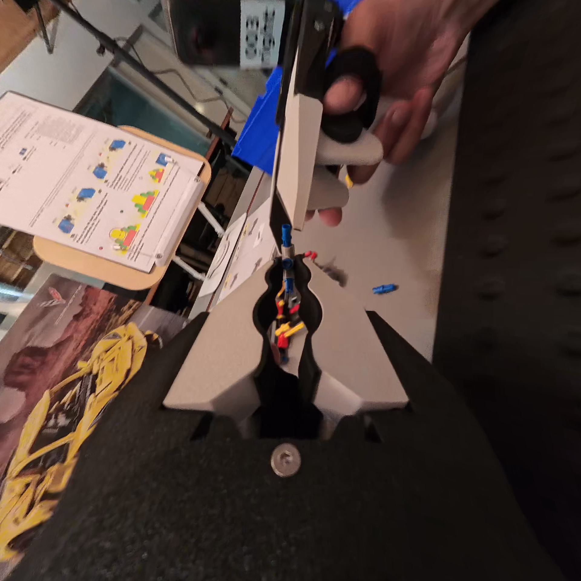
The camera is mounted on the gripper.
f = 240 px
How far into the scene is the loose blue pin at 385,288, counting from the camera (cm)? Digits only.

17.3

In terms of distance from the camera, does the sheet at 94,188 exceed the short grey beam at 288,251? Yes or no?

yes

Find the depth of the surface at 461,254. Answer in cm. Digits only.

12.4

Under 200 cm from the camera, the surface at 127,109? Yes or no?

no

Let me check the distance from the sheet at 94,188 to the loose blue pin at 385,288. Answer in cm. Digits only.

60.8

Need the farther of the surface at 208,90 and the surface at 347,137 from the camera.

surface at 208,90

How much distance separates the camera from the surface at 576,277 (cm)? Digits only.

8.7

